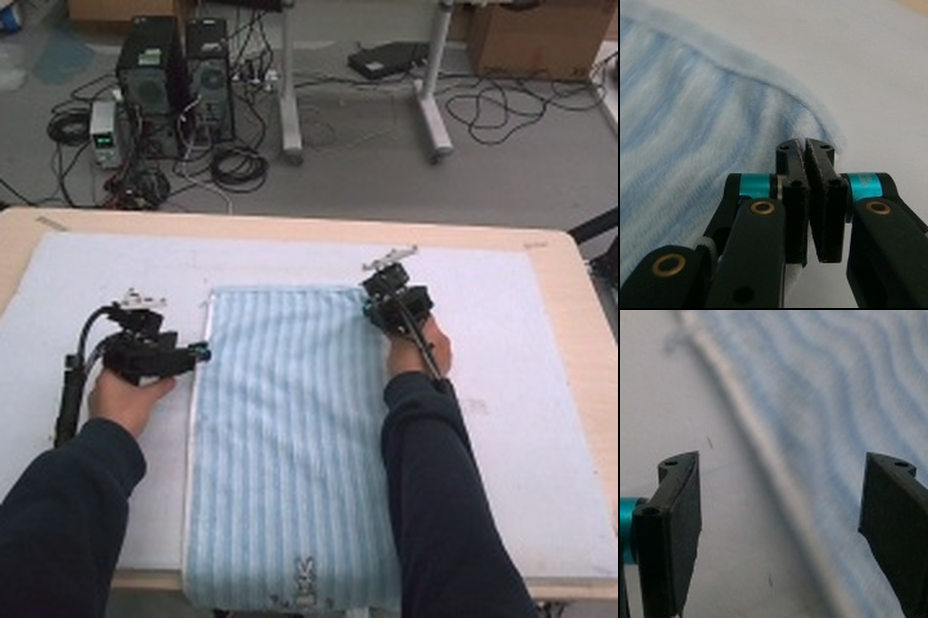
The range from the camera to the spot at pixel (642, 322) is 0.17 m.
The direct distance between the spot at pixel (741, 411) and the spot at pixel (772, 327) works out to 0.06 m.
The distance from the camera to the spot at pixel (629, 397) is 0.15 m.
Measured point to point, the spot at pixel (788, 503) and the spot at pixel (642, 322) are 0.11 m apart.
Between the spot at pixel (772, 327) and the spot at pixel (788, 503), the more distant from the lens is the spot at pixel (772, 327).
